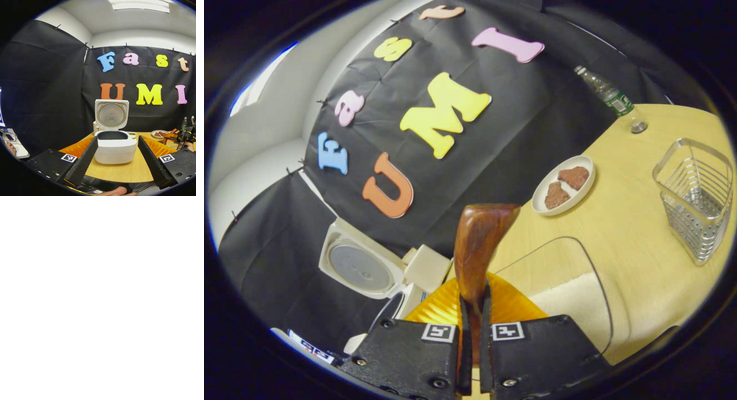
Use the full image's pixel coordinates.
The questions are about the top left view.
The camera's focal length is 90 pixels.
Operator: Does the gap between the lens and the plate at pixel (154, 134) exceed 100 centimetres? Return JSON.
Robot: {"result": false}
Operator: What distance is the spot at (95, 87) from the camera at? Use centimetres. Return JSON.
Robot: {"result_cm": 111.9}
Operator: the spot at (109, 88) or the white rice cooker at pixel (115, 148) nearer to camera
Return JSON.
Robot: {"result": "white rice cooker at pixel (115, 148)"}
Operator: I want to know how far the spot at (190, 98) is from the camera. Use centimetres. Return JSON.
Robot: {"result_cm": 65.8}
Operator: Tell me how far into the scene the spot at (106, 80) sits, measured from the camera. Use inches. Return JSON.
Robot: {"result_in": 43.3}
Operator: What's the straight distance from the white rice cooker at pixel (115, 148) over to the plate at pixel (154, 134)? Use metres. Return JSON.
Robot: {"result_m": 0.624}
